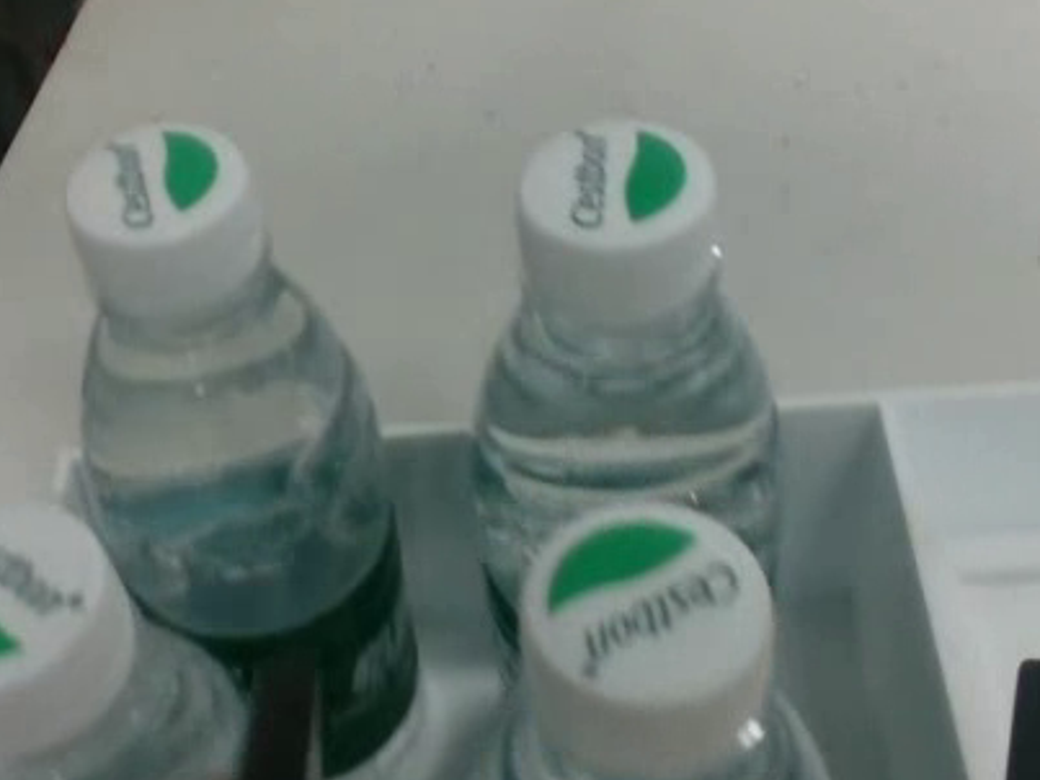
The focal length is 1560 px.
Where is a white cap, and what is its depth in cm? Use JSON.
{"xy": [646, 628], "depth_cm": 19.4}
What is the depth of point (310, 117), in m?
0.566
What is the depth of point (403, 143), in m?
0.551
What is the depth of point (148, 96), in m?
0.587
